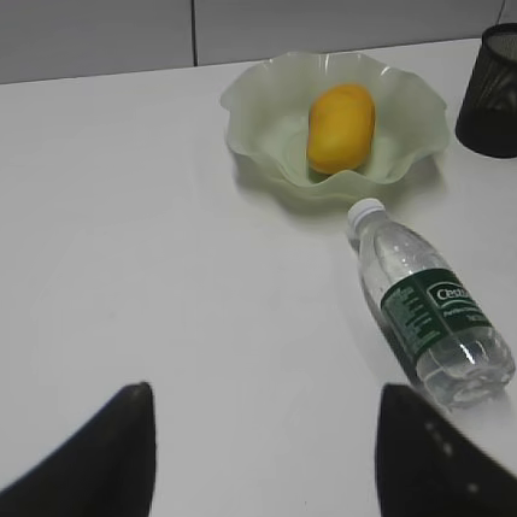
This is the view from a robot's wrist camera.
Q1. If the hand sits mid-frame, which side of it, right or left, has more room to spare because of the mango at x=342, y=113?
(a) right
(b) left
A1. (b)

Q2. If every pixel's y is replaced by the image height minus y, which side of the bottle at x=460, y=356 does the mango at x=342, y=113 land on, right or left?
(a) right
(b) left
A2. (b)

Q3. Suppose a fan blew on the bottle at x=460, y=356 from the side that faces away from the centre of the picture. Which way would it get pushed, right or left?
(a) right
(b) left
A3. (b)

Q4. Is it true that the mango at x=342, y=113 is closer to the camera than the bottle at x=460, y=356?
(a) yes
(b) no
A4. (b)

